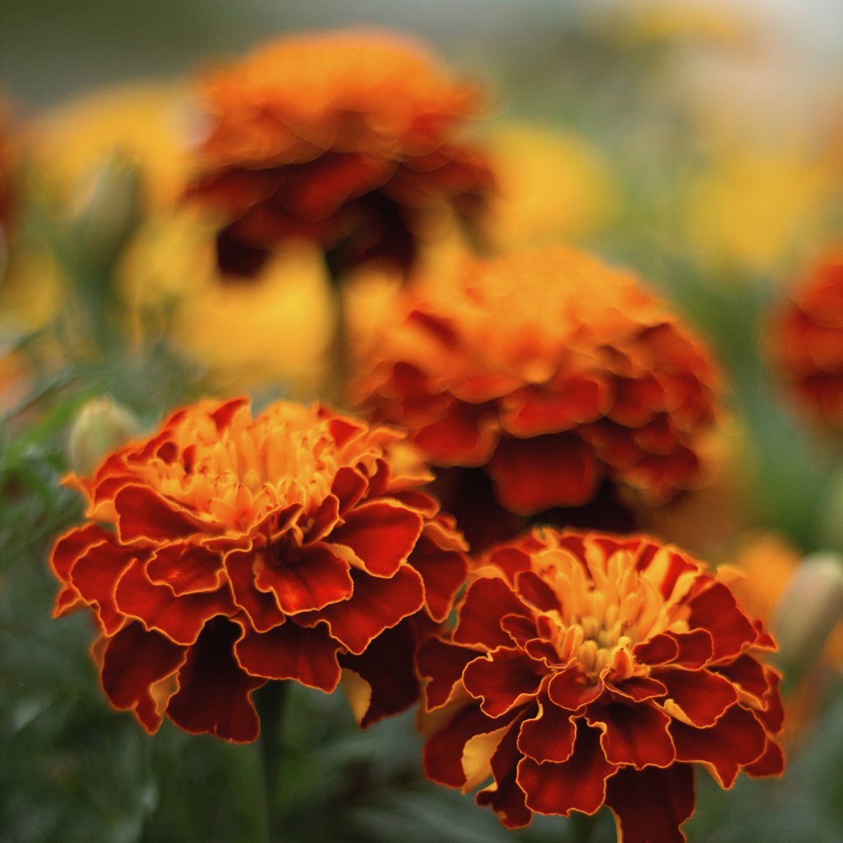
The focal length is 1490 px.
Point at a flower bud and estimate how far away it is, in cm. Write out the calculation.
Location: (111, 211)
Endpoints: (96, 264), (126, 156)
Span in pixels = √((126 − 96)² + (264 − 156)²) = 112 px
Actual span ≈ 1.9 cm
Distance from the camera = focal length × actual span / span in pixels = 1490 × 1.9 / 112 = 25.3 cm
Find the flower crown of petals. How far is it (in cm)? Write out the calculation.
Location: (257, 564)
Endpoints: (58, 598), (453, 530)
Span in pixels = √((453 − 58)² + (598 − 530)²) = 401 px
Actual span ≈ 4.7 cm
Distance from the camera = focal length × actual span / span in pixels = 1490 × 4.7 / 401 = 17.5 cm
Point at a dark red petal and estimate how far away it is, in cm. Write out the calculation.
Location: (370, 607)
Endpoints: (303, 624), (421, 581)
Span in pixels = √((421 − 303)² + (624 − 581)²) = 126 px
Actual span ≈ 1.4 cm
Distance from the camera = focal length × actual span / span in pixels = 1490 × 1.4 / 126 = 16.6 cm
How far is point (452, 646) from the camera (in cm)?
17.9
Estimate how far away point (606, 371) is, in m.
0.22
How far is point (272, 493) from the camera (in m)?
0.17
